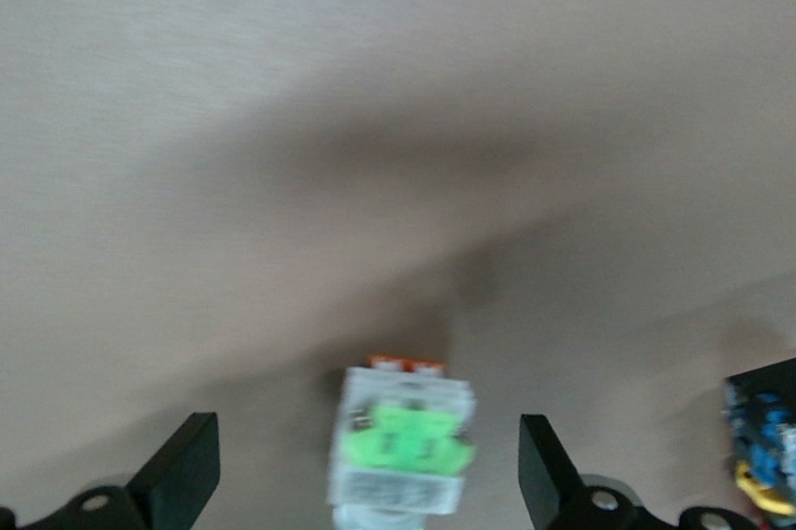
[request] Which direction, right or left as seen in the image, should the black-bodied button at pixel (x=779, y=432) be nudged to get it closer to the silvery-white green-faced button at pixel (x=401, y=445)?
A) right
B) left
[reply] B) left
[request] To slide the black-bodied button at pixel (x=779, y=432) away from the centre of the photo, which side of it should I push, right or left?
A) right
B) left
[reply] B) left
